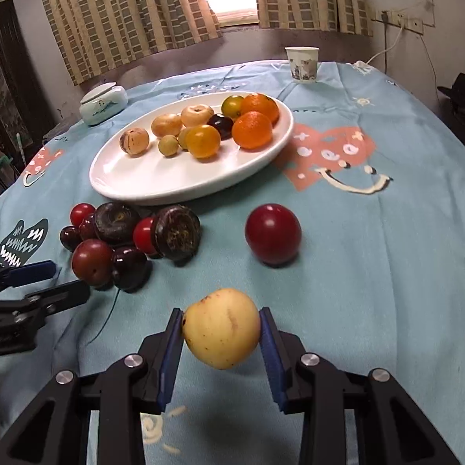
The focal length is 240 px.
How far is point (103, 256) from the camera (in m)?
0.175
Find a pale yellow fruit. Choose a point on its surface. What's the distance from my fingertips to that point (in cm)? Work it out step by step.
Where the fingertips would meet: at (225, 320), depth ≈ 12.9 cm
Pale yellow fruit: at (221, 328), depth ≈ 9.7 cm
Ahead = object depth − fingertip depth = 9.7 − 12.9 = -3.2 cm
Right of the fingertips ≈ -0.2 cm
Down from the fingertips ≈ -0.6 cm
Straight-line distance = √(ahead² + right² + down²) = √((-3.2)² + (-0.2)² + (-0.6)²) = 3.3 cm
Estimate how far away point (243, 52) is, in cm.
82.7
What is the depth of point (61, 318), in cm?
17.4
